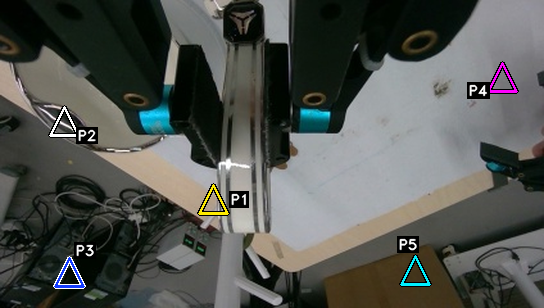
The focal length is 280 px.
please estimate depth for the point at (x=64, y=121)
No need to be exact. ~0.22 meters
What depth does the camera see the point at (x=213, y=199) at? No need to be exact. ~0.47 meters
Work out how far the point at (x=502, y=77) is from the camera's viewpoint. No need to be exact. ~0.32 meters
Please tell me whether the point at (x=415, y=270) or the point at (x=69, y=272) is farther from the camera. The point at (x=415, y=270)
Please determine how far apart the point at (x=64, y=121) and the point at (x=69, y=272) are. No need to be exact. ~1.55 meters
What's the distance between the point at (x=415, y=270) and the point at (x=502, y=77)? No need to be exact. ~1.61 meters
